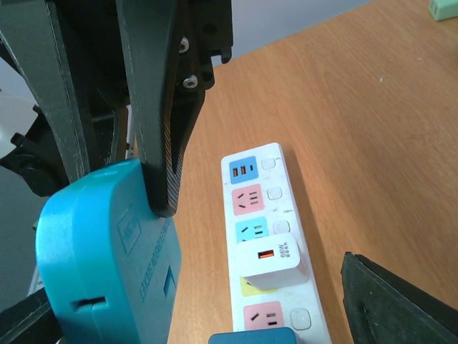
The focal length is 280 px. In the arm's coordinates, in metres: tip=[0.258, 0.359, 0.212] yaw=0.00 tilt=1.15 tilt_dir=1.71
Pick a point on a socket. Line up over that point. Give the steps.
Socket: pixel (261, 315)
Spot straight below the gripper: (279, 328)
Offset right in the picture ≈ -0.023 m
Offset up in the picture ≈ 0.020 m
Picture right, in the arm's axes = (cos(yaw), sin(yaw)) = (cos(0.00), sin(0.00)) = (1.000, 0.000)
Picture up, in the arm's axes = (-sin(yaw), cos(yaw)) = (0.000, 1.000)
Move = offset right * picture right + offset up * picture up = -0.023 * (1.000, 0.000) + 0.020 * (0.000, 1.000) = (-0.023, 0.020) m
New position = tip + move = (0.258, 0.359) + (-0.023, 0.020) = (0.235, 0.379) m
Distance to move = sqrt((-0.023)^2 + 0.020^2) = 0.030 m
Lined up already (within 0.02 m)? 0.030 >= 0.02, so no
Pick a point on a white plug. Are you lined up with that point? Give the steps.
White plug: pixel (268, 261)
Spot straight below the gripper: (279, 328)
Offset right in the picture ≈ -0.005 m
Offset up in the picture ≈ 0.047 m
Picture right, in the arm's axes = (cos(yaw), sin(yaw)) = (cos(0.00), sin(0.00)) = (1.000, 0.000)
Picture up, in the arm's axes = (-sin(yaw), cos(yaw)) = (0.000, 1.000)
Move = offset right * picture right + offset up * picture up = -0.005 * (1.000, 0.000) + 0.047 * (0.000, 1.000) = (-0.005, 0.047) m
New position = tip + move = (0.258, 0.359) + (-0.005, 0.047) = (0.253, 0.406) m
Distance to move = sqrt((-0.005)^2 + 0.047^2) = 0.047 m
Lined up (within 0.02 m)? 0.047 >= 0.02, so no
